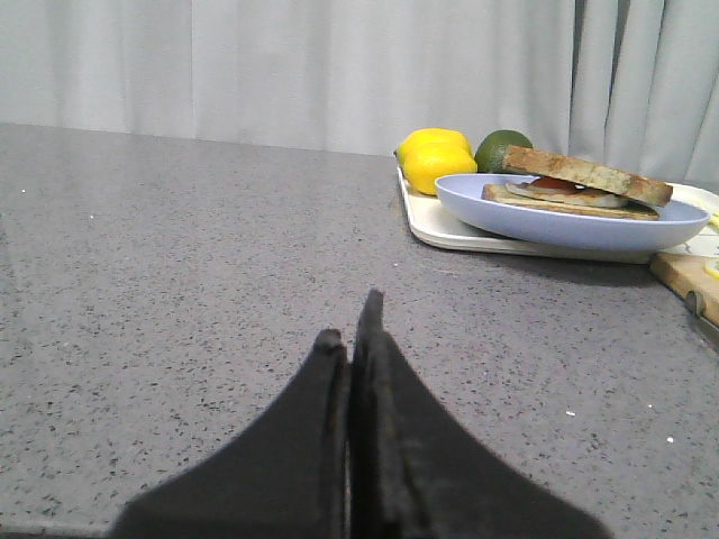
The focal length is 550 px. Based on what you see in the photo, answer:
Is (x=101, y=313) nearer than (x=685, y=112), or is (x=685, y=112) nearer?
(x=101, y=313)

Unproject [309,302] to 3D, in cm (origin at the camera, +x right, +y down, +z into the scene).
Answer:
(-3.2, 3.7, 34.7)

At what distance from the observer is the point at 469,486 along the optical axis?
6.2 cm

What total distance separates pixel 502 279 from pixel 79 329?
27.7 cm

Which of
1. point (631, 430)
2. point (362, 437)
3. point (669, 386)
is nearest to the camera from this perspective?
point (362, 437)

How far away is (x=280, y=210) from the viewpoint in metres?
0.513

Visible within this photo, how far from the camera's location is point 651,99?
2.516ft

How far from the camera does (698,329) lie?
0.353 meters

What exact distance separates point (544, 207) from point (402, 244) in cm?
12.1

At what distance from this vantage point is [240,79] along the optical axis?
0.739m

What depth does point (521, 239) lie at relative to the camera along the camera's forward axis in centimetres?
43.9

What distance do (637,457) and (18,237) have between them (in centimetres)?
41.7

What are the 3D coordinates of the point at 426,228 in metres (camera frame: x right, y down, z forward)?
(0.059, -0.014, 0.490)

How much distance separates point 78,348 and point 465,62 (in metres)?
0.613

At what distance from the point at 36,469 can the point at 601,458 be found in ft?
0.738

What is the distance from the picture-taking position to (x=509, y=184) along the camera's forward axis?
514 millimetres

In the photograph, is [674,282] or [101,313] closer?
[101,313]

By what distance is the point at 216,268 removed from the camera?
0.382m

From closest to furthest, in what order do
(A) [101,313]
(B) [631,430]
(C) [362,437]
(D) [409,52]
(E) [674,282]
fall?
1. (C) [362,437]
2. (B) [631,430]
3. (A) [101,313]
4. (E) [674,282]
5. (D) [409,52]

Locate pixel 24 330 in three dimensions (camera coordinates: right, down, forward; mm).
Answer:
(-176, 45, 291)

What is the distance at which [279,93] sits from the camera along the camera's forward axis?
0.748m

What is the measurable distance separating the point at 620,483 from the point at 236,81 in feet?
2.173

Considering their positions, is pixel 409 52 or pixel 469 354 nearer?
pixel 469 354
